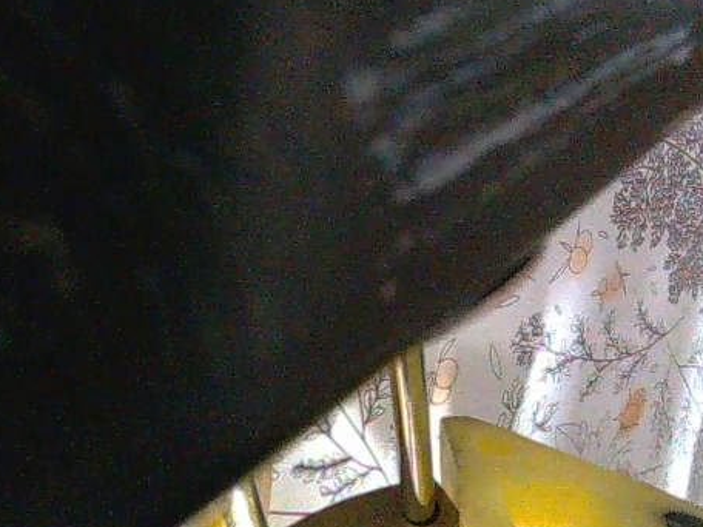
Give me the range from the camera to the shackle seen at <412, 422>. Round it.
Approximately 9 cm
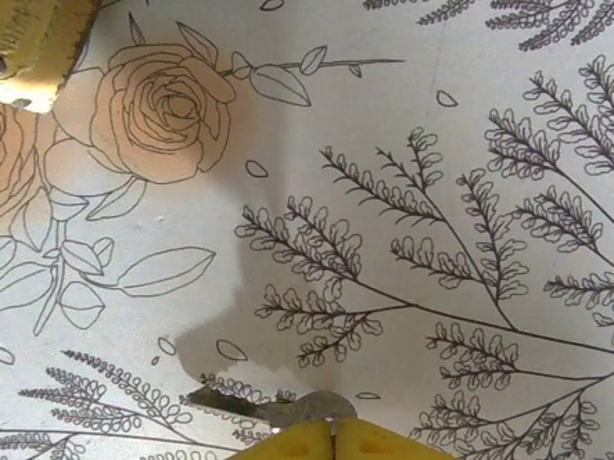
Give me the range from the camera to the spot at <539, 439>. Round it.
Approximately 11 cm
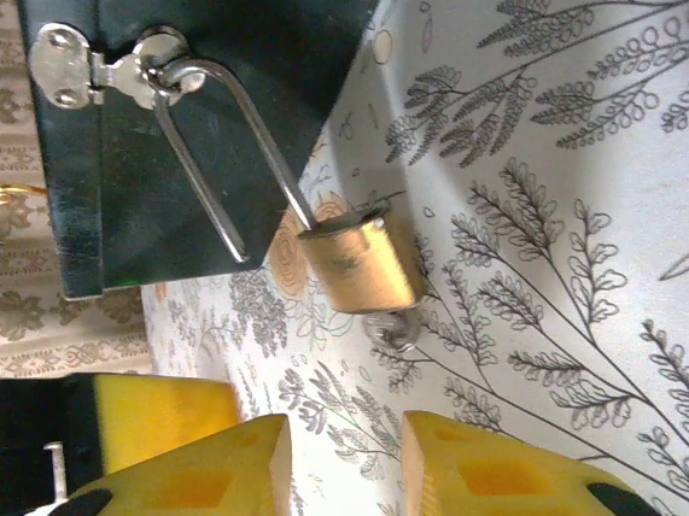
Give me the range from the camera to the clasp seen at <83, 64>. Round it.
Approximately 11 cm
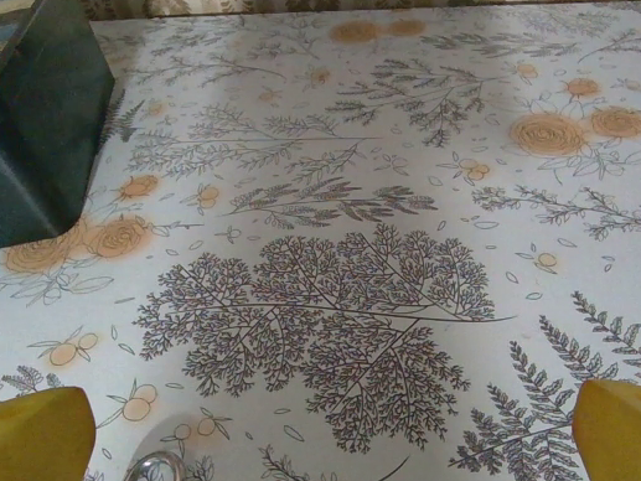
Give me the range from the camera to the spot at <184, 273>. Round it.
Approximately 23 cm
